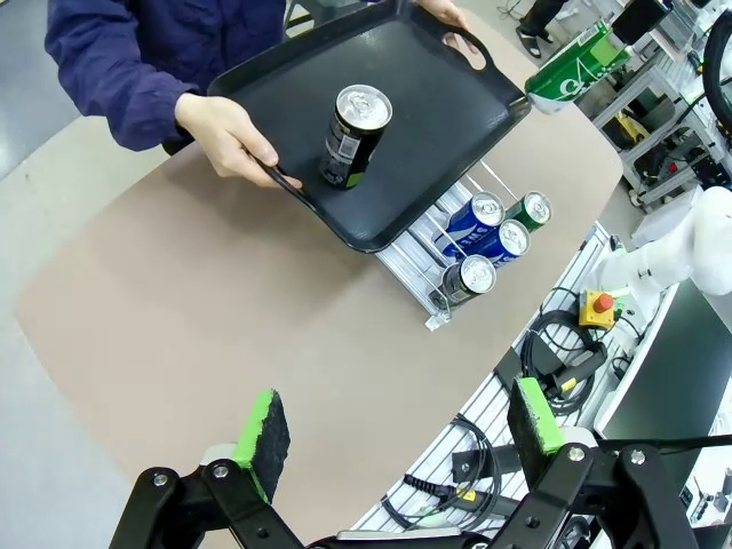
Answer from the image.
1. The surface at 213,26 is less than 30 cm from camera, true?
No
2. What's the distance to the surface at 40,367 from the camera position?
Roughly 116.0 cm
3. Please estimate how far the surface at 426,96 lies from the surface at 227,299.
Roughly 40.8 cm
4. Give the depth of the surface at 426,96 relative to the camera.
Roughly 56.1 cm
